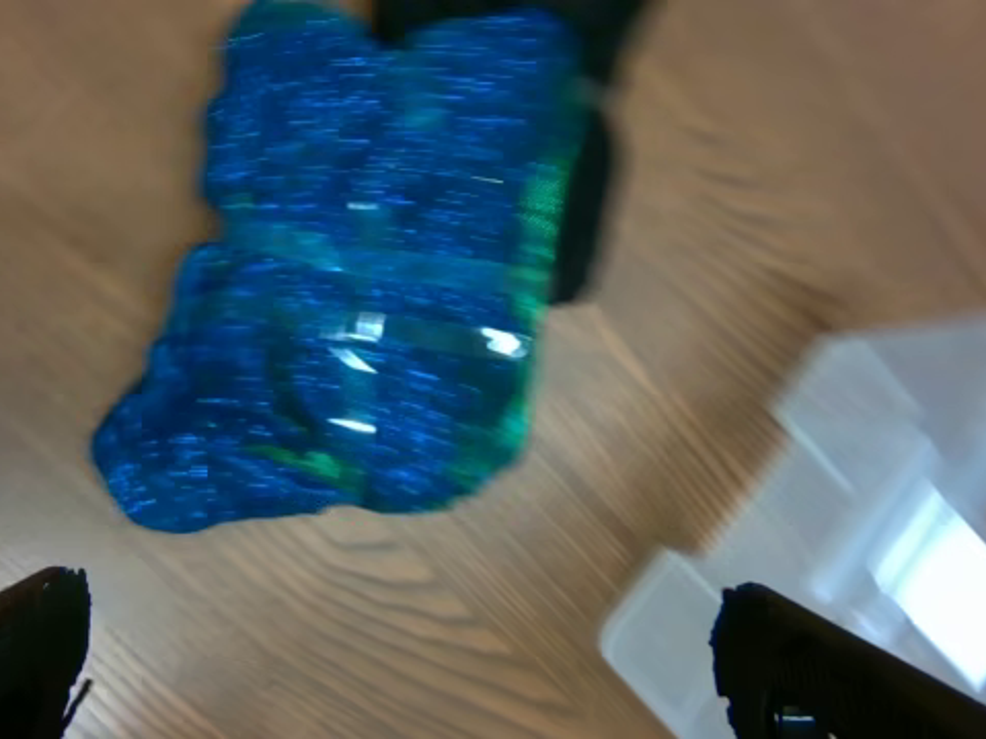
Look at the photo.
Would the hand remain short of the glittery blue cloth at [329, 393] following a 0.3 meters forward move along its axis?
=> No.
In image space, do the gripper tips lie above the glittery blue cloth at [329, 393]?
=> No.
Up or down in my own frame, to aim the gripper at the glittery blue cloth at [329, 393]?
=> Down.
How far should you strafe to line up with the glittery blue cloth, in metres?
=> 0.034 meters to the left.
